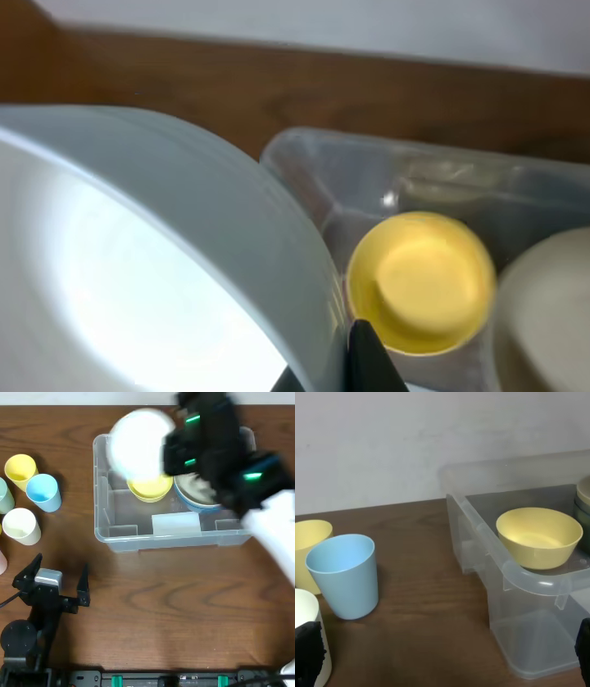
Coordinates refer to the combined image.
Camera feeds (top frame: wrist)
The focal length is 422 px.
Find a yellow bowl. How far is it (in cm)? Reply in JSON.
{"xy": [421, 281], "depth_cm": 35.7}
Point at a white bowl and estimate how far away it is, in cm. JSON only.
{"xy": [97, 293], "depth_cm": 12.3}
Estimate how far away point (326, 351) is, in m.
0.072
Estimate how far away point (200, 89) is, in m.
0.575
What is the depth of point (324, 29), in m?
0.509
